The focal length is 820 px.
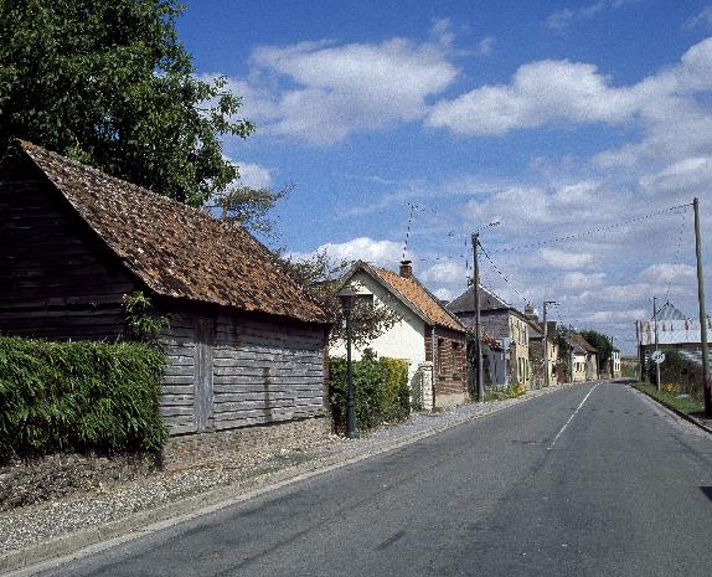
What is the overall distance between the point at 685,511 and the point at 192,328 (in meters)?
9.71

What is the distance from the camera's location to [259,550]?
793 cm

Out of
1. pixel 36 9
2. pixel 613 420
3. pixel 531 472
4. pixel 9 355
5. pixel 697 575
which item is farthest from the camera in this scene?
pixel 613 420

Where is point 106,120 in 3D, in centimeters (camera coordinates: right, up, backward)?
(-716, 479, -2349)

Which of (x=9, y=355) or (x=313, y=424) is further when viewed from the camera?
(x=313, y=424)

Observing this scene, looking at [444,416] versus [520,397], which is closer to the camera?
[444,416]

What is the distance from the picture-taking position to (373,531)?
28.5 ft

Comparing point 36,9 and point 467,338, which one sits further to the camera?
point 467,338

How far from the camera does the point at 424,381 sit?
127 feet

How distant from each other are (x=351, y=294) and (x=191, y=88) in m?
9.26

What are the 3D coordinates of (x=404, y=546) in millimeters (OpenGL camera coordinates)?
(475, -2504, -7864)

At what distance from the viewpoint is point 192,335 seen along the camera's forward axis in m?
16.0

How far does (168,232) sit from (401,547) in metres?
12.1

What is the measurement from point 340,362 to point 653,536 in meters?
16.2

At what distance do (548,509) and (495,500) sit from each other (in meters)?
0.92

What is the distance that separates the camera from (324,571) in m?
6.93

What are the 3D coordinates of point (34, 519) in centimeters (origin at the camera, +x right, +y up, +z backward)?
(-385, -276, -961)

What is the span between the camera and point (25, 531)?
28.9 feet

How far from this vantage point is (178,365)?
15.4 metres

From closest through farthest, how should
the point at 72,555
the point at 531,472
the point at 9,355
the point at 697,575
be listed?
the point at 697,575 → the point at 72,555 → the point at 9,355 → the point at 531,472

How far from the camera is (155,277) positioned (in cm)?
1505

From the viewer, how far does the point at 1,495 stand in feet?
33.3

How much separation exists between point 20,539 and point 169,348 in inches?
274
